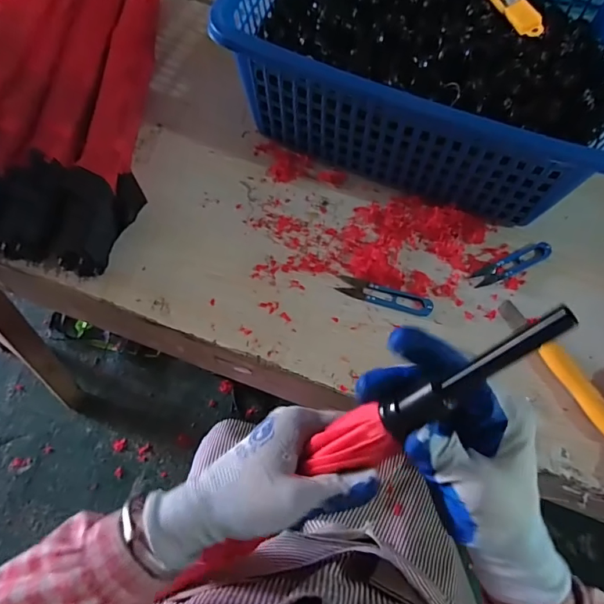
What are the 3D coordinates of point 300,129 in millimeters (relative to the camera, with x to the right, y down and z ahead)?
(-1, -215, 578)

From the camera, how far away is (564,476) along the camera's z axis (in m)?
0.45

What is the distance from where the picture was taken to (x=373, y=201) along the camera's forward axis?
599mm

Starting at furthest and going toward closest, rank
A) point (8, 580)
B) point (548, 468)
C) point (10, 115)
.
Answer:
point (10, 115)
point (548, 468)
point (8, 580)

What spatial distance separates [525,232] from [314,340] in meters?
0.32

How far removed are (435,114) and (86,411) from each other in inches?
40.78

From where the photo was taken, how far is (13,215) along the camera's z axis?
52.7cm

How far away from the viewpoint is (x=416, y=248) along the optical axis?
57.2 centimetres

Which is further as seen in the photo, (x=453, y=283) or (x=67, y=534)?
(x=453, y=283)

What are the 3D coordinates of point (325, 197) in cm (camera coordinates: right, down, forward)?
(3.2, -13.7, 60.2)

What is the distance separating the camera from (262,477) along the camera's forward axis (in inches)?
10.57

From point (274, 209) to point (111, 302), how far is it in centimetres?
22.7

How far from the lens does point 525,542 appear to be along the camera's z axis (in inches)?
9.37

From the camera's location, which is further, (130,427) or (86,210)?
(130,427)

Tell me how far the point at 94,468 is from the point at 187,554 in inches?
38.16

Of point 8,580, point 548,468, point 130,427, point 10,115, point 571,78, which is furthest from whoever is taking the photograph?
point 130,427

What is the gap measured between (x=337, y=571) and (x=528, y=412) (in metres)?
0.24

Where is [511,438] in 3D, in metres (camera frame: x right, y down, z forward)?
(0.117, 0.077, 0.244)

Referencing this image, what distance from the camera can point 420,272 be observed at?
55.2cm

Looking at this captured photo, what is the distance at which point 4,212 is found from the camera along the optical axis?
0.53 meters

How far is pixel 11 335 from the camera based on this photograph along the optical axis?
0.95 m

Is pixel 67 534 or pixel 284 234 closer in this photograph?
pixel 67 534

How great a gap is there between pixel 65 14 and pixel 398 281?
0.59 metres
